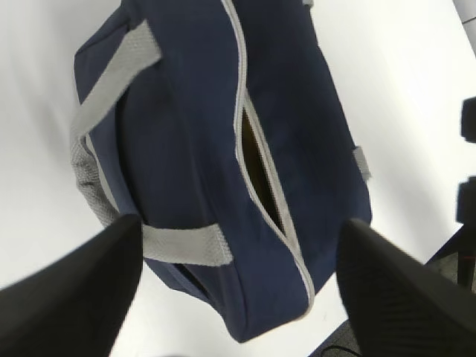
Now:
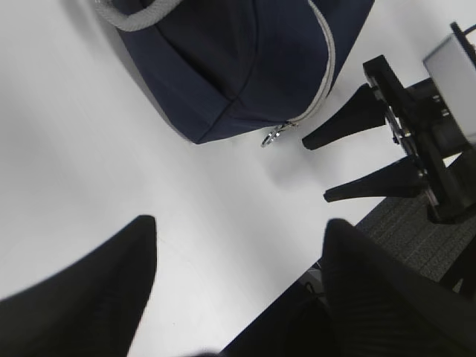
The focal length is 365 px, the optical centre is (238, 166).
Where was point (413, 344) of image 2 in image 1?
on the gripper
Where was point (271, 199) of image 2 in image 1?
hidden
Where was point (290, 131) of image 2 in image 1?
hidden
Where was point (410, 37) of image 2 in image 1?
[379, 168]
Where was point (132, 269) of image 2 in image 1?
on the gripper
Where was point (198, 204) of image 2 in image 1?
[165, 341]
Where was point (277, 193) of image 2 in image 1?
hidden
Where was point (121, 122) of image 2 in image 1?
hidden
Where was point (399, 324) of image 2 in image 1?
on the gripper
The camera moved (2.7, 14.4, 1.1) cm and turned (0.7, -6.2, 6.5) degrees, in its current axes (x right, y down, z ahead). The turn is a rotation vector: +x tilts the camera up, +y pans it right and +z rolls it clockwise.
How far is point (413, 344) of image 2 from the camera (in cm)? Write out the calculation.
Match in image 1: it moves with the camera, so can't triangulate
Depth by eye: about 6.8 cm
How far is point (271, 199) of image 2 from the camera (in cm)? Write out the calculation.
Match in image 1: hidden, so can't triangulate
Depth by eye: about 37.5 cm
